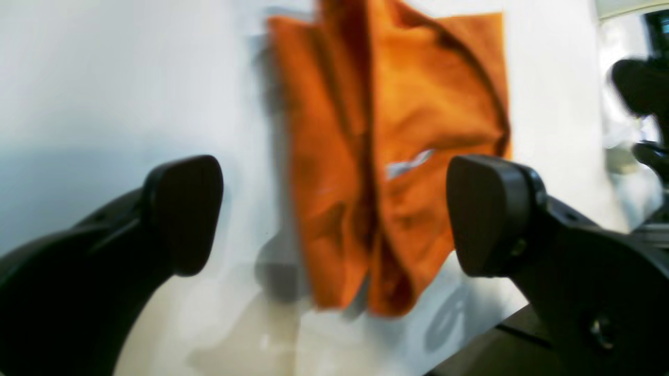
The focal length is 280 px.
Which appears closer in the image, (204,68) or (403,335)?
(204,68)

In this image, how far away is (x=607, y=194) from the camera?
0.380 meters

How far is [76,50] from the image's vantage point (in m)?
0.104

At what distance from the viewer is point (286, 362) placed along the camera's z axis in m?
0.141

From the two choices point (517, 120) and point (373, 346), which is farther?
point (517, 120)

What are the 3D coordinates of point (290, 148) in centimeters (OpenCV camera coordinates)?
(-2.6, -2.2, 14.7)

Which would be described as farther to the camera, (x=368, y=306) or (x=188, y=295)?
(x=368, y=306)

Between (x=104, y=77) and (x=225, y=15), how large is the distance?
5.9 cm

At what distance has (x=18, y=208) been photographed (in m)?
0.093

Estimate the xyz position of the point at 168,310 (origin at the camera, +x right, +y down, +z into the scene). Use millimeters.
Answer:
(-69, 49, 114)

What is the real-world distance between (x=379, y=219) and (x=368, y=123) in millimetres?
52

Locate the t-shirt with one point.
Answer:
(397, 145)

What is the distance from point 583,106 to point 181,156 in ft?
1.458

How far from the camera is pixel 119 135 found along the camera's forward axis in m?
0.109

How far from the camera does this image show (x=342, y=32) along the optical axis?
14.9 centimetres

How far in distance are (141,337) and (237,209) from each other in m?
0.061

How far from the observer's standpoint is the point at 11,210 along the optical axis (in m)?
0.092

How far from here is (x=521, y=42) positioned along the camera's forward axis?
0.278 metres
